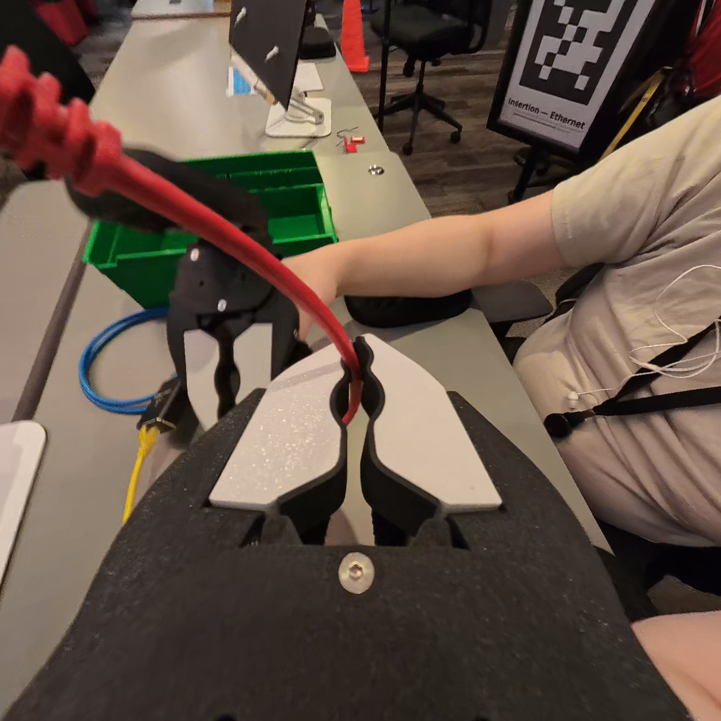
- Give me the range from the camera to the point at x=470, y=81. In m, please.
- 2.691 m.
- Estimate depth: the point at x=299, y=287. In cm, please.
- 8.4 cm.
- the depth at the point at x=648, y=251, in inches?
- 12.4 in.
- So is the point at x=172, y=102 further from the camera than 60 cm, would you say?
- Yes.
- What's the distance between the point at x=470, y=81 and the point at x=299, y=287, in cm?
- 372.1 cm.
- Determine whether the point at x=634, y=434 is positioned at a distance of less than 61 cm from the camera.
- Yes.
